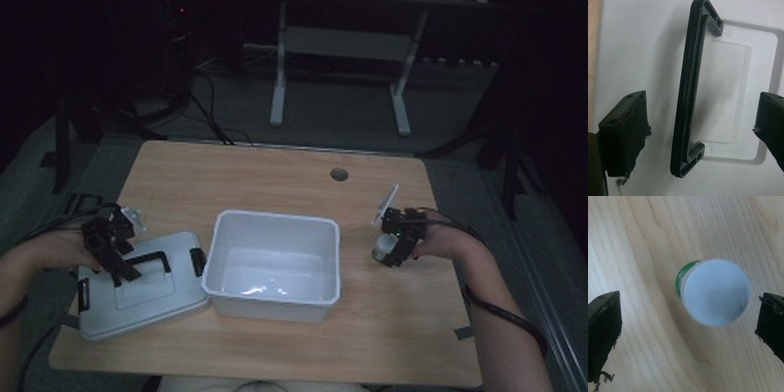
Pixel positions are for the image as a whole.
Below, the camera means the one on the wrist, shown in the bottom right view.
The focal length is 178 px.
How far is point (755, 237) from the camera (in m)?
0.155
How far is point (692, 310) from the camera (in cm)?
10.3
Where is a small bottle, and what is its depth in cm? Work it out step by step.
Pixel: (714, 291)
Endpoints: (712, 259), (712, 326)
Apparent span = 326 - 259 = 67 px
True span ≈ 3.9 cm
Distance from the camera = focal length * true span / apparent span = 178 * 3.9 / 67 = 10.4 cm
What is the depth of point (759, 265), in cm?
16.0
